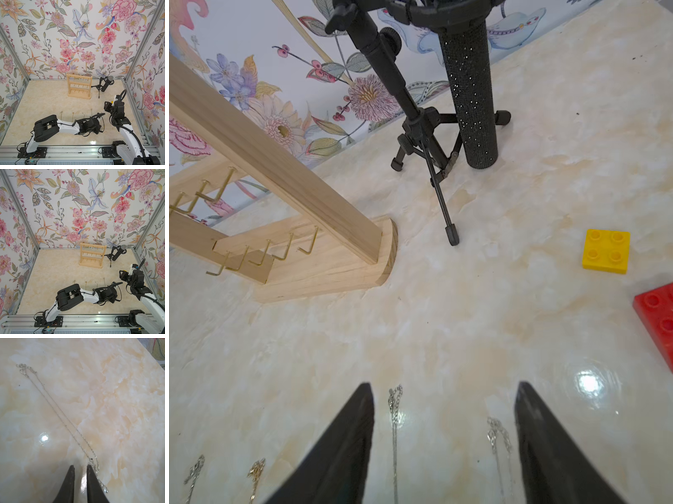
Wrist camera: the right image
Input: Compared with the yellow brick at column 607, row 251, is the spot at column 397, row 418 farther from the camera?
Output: yes
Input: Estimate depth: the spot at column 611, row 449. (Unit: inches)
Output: Looks like 7.2 in.
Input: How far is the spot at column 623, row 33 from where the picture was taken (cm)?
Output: Somewhere near 31.6 cm.
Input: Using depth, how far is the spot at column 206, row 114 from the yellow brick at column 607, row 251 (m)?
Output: 0.310 m or so.
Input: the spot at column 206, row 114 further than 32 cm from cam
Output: no
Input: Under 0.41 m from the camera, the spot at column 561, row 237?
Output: yes
